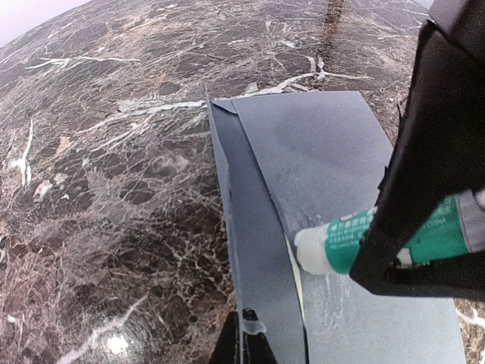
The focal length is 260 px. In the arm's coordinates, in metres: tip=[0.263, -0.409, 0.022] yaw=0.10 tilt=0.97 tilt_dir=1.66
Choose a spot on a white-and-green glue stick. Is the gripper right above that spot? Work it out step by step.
White-and-green glue stick: pixel (453, 231)
Where the gripper would land: (242, 321)
Error right in the picture ≈ 0.054 m
Error up in the picture ≈ 0.013 m
Picture right, in the arm's axes = (cos(yaw), sin(yaw)) = (cos(0.10), sin(0.10)) = (0.995, 0.100)
Picture up, in the arm's axes = (-sin(yaw), cos(yaw)) = (-0.100, 0.995)
Move = error right × picture right + error up × picture up = 0.054 × (0.995, 0.100) + 0.013 × (-0.100, 0.995) = (0.052, 0.018) m
New position = tip + move = (0.263, -0.409) + (0.052, 0.018) = (0.315, -0.391) m
Distance to move = √(0.052² + 0.018²) = 0.055 m
Lined up (within 0.02 m)? 0.055 ≥ 0.02, so no
